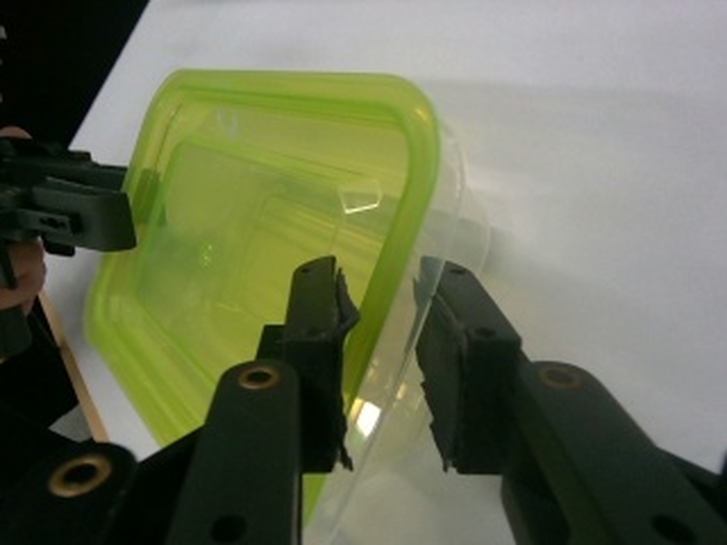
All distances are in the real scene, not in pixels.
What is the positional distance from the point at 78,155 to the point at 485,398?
0.245 m

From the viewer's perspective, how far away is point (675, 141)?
0.128 meters

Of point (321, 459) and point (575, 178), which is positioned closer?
point (321, 459)

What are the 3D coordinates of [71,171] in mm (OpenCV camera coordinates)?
(-134, -46, 219)

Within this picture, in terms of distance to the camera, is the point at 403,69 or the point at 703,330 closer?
the point at 703,330

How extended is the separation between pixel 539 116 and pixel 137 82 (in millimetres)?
357

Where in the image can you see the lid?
(180, 248)

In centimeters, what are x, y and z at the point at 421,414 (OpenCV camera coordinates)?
(1.7, 4.1, 14.5)

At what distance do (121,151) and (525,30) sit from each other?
31.6 centimetres

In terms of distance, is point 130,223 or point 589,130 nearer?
point 589,130

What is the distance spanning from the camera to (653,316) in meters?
0.119

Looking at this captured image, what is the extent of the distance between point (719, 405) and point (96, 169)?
0.779ft

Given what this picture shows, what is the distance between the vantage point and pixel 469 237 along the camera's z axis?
151 mm

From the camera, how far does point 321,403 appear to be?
74 mm

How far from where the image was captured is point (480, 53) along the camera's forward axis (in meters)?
0.178

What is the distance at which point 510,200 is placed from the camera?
15.2cm

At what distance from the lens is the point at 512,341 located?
0.237 feet

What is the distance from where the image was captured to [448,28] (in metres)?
0.192
